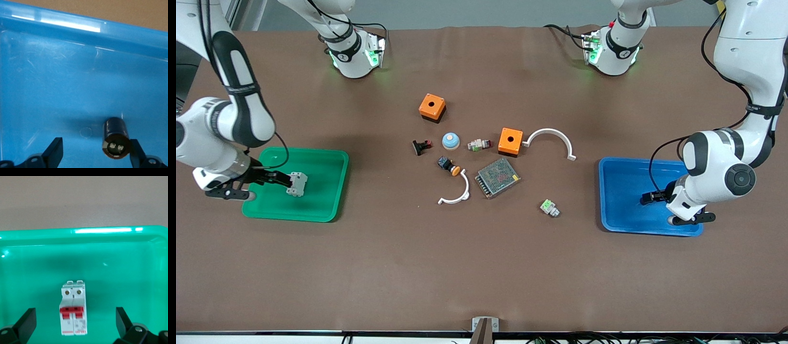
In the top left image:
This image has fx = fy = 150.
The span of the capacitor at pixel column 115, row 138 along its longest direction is 4.8 cm.
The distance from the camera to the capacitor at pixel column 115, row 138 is 14.7 cm.
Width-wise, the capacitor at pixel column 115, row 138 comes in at 2.7 cm.
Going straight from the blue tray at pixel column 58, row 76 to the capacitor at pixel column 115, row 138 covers 9.4 cm.
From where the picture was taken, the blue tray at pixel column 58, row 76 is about 17.1 cm away.
